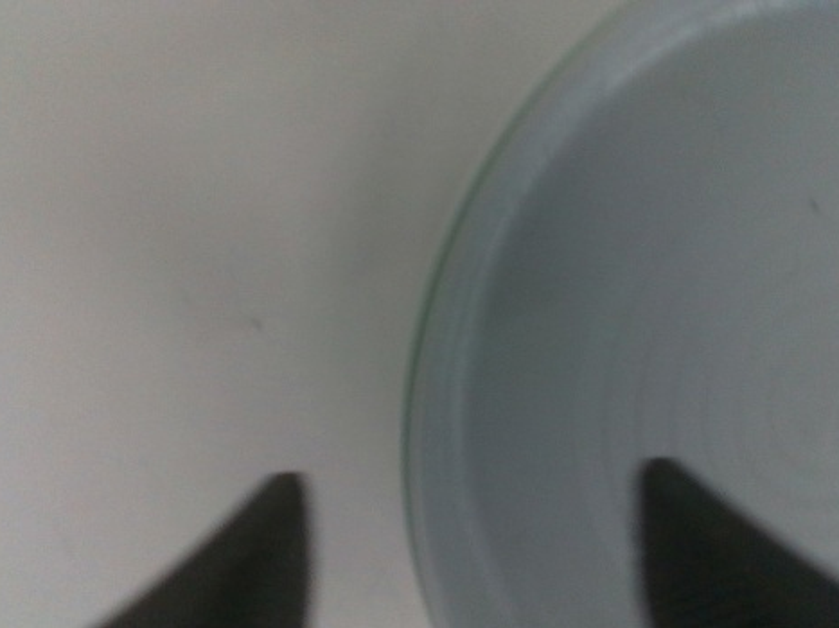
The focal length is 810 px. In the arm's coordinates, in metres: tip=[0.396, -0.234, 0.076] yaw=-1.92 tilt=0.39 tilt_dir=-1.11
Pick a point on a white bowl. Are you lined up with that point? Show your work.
White bowl: pixel (732, 295)
Going straight down, the gripper lands at: (421, 450)
Gap right in the picture ≈ 0.069 m
Gap up in the picture ≈ 0.027 m
Picture right, in the arm's axes = (cos(yaw), sin(yaw)) = (cos(-1.92), sin(-1.92)) = (-0.342, -0.940)
Picture up, in the arm's axes = (-sin(yaw), cos(yaw)) = (0.940, -0.342)
Move = gap right × picture right + gap up × picture up = 0.069 × (-0.342, -0.940) + 0.027 × (0.940, -0.342) = (0.002, -0.074) m
Goal = tip + move = (0.396, -0.234) + (0.002, -0.074) = (0.398, -0.308) m
Length of the move = √(0.002² + (-0.074)²) = 0.074 m
Lined up (within 0.02 m)? 0.074 ≥ 0.02, so no
